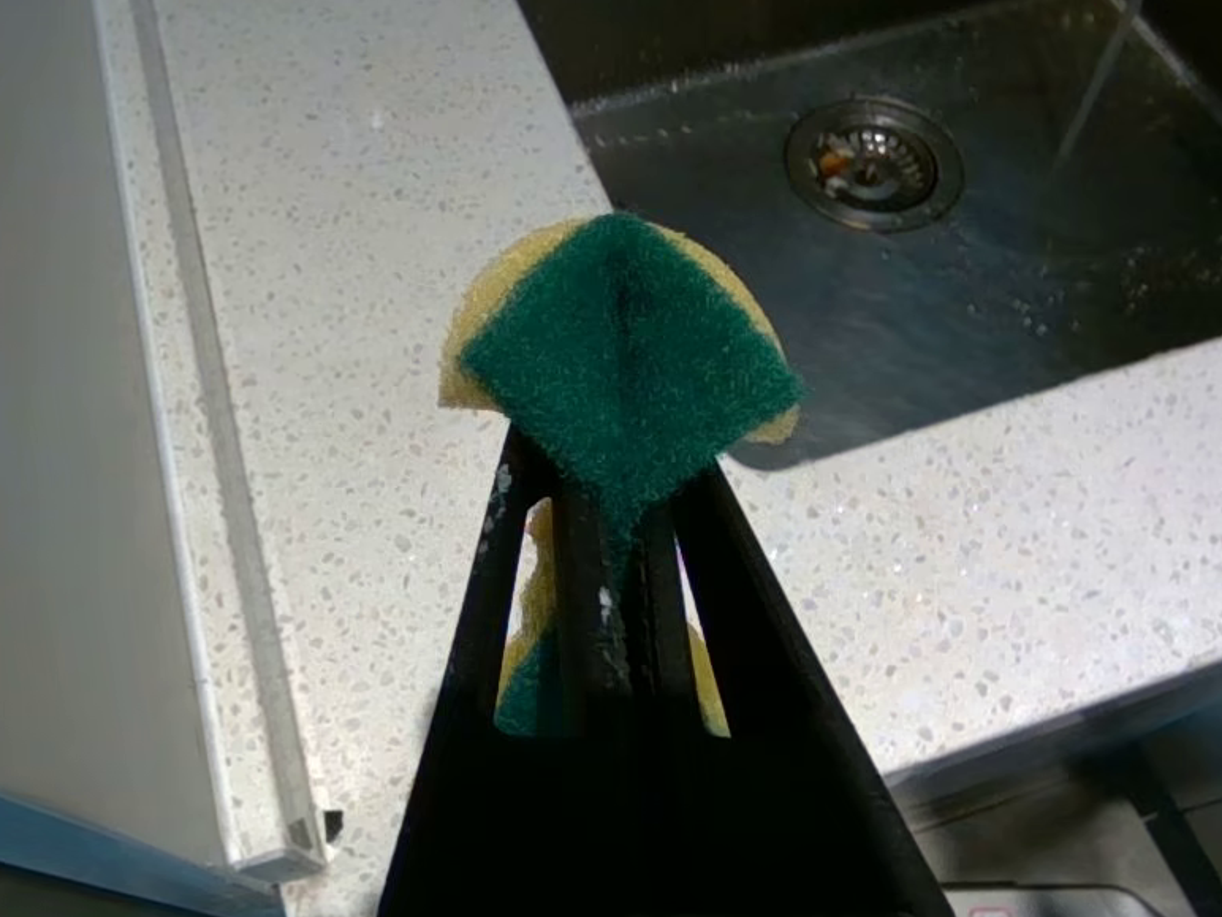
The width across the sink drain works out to 116 mm.
